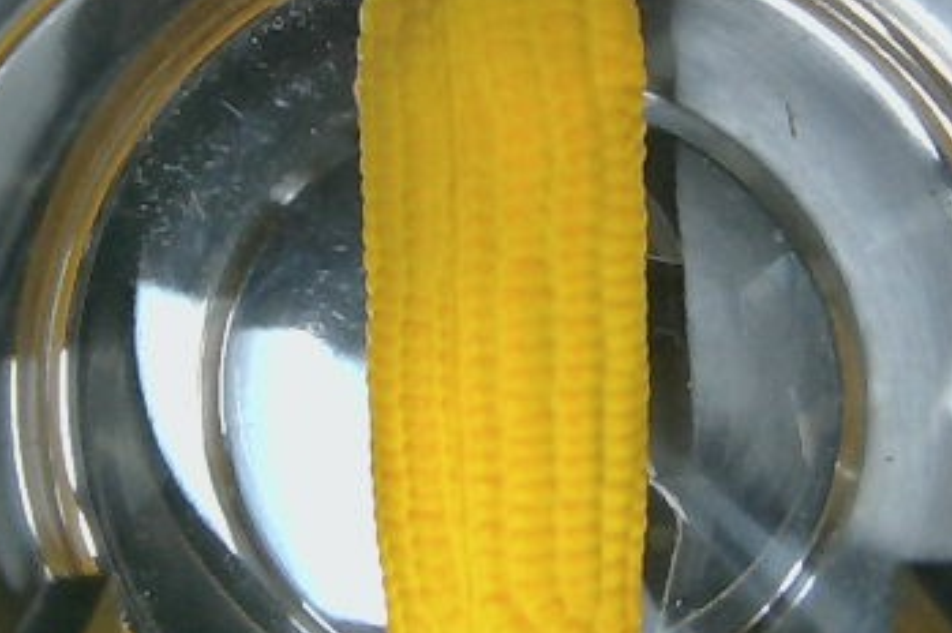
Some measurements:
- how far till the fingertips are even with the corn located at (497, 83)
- 5.1 cm ahead.
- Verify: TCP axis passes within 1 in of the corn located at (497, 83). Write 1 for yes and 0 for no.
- 0
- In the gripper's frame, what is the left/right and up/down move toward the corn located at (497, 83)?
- It's 0.3 cm right and 6.3 cm up in the gripper's frame.
